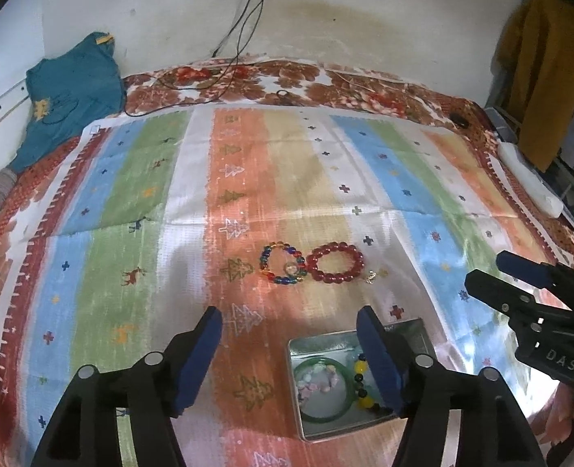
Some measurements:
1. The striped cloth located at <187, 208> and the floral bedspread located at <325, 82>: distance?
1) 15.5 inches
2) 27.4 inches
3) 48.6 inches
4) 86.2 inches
2
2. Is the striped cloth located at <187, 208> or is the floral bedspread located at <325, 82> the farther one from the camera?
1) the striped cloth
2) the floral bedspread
2
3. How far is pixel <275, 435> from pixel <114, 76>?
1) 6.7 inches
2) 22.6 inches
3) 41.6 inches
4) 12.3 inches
3
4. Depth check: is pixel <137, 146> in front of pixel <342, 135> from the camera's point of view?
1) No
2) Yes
2
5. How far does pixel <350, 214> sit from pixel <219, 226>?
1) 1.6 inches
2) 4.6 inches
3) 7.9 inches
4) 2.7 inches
3
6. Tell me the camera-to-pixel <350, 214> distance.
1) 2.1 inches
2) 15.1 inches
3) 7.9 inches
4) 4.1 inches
2
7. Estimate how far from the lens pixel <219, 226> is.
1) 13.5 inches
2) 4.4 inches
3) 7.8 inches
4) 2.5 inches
1
